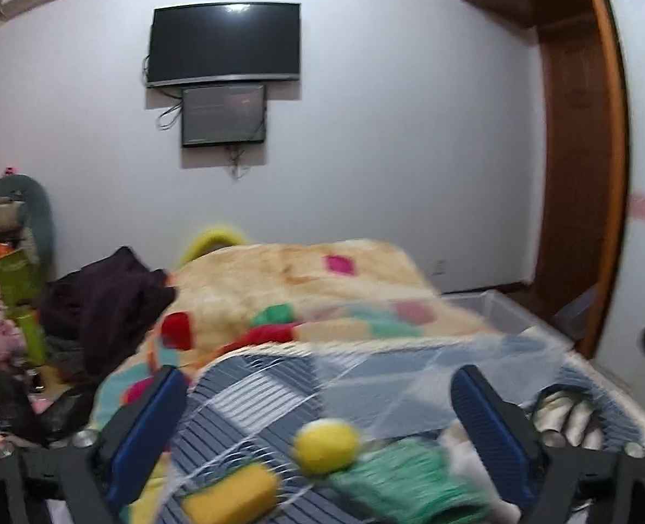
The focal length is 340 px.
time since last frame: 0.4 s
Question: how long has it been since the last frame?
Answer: 0.4 s

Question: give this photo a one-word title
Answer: bedroom

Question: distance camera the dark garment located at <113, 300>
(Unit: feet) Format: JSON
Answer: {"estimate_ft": 2.1}

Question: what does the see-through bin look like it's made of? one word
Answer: plastic

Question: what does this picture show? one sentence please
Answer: a robot gripper's two fingers are over a bed with a patterned cover, a yellow ball, a sponge, a green cloth and a clear bin on it, with a screen on the wall behind.

